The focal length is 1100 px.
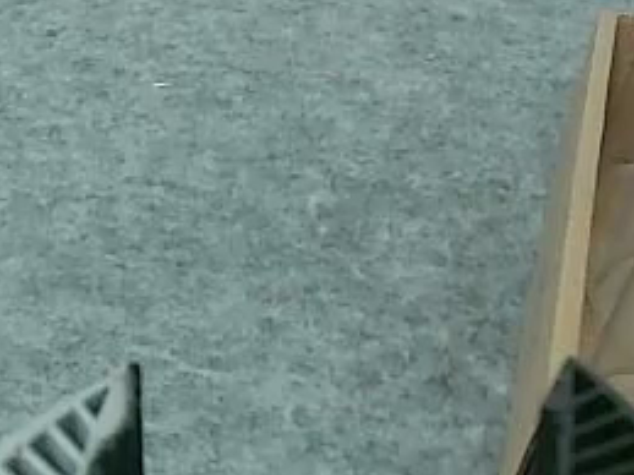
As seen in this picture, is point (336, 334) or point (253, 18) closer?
point (336, 334)

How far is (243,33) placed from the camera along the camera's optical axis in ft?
1.443

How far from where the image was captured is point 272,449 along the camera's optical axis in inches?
11.34

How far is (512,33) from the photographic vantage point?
1.510 ft

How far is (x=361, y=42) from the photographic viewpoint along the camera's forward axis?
444 mm

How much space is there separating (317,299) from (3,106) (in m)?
0.139

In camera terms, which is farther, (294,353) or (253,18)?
(253,18)

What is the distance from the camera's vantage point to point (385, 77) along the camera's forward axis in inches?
16.84

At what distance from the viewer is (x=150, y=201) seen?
358 millimetres

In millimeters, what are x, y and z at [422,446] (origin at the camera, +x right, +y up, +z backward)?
(28, -55, -294)

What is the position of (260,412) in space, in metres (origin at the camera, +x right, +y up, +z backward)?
(-0.015, -0.047, -0.297)

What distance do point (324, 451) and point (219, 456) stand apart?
0.028 meters

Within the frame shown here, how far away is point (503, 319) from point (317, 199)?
7.5cm

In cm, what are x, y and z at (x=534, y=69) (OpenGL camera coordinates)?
(8.6, 6.6, -44.1)

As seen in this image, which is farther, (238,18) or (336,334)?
(238,18)

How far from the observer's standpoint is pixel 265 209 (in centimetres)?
36.1

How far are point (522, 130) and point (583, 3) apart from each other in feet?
0.349

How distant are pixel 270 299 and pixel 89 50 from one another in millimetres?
146

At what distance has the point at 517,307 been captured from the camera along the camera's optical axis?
1.113ft

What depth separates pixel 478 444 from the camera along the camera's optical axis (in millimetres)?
297
